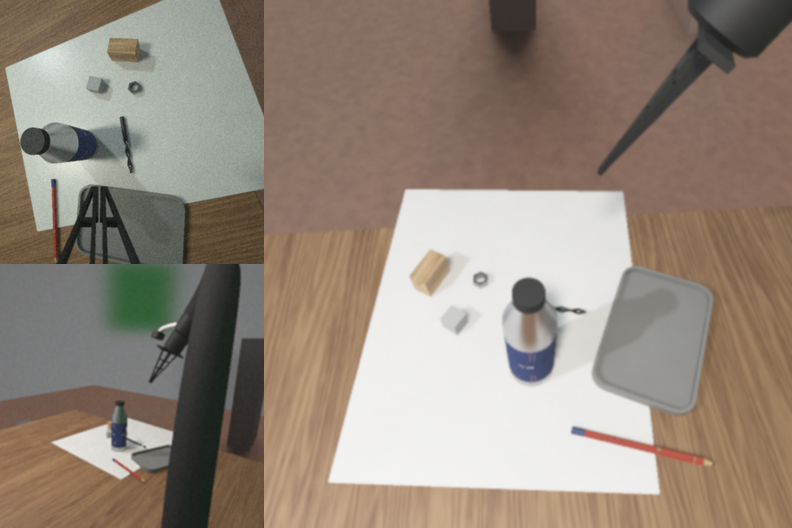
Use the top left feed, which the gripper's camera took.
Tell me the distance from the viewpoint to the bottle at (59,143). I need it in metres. 0.249
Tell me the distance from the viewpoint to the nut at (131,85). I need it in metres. 0.381
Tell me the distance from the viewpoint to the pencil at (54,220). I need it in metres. 0.376
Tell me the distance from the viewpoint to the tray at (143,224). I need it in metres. 0.362
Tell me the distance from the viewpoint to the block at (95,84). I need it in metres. 0.372
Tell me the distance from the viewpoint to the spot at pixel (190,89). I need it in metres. 0.375
